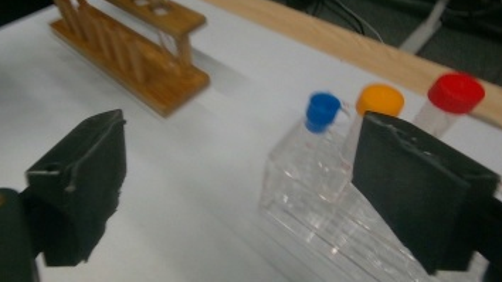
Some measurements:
Which is the far one, the short blue-capped tube @ (324, 104) or the wooden tube rack @ (153, 70)? -> the wooden tube rack
Do you know how wide the short blue-capped tube @ (324, 104) is? -> about 1.4 cm
Along its longest axis, how long is the short blue-capped tube @ (324, 104)? -> about 2.3 cm
